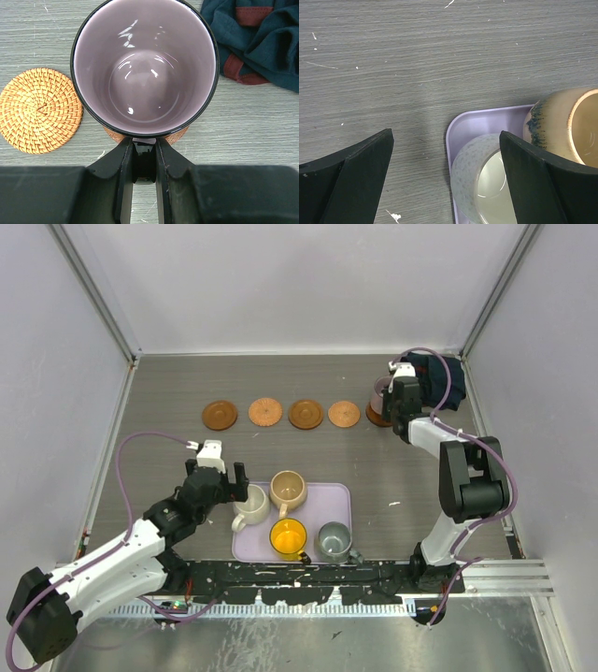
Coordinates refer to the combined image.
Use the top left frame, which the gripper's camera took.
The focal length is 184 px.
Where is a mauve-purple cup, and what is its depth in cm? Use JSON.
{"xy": [144, 65], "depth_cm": 15.0}
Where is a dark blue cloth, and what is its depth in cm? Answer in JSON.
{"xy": [257, 37], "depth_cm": 16.8}
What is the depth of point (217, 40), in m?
0.180
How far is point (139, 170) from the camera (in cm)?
12.0
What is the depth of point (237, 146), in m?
0.214
